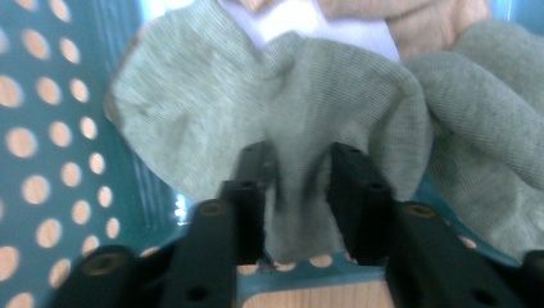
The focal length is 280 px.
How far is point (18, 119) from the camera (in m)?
0.08
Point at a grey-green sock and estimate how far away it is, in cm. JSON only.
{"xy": [480, 80], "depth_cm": 9.0}
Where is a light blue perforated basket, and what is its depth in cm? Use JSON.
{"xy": [85, 200], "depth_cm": 10.7}
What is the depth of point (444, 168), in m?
0.11
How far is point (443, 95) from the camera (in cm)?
9.5
